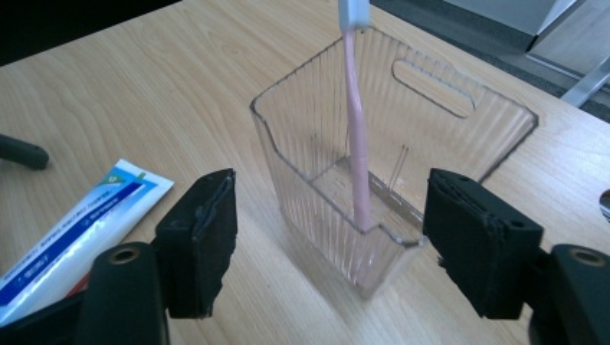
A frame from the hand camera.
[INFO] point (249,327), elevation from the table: 0.0 cm.
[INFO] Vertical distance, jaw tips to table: 12.2 cm.
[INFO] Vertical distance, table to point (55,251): 2.7 cm.
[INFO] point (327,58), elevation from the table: 10.7 cm.
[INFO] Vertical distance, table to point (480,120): 9.9 cm.
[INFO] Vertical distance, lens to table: 21.8 cm.
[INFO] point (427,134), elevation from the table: 7.1 cm.
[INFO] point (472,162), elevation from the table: 7.3 cm.
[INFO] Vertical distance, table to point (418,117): 7.8 cm.
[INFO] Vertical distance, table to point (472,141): 8.5 cm.
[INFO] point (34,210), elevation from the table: 0.0 cm.
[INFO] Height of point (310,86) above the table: 9.4 cm.
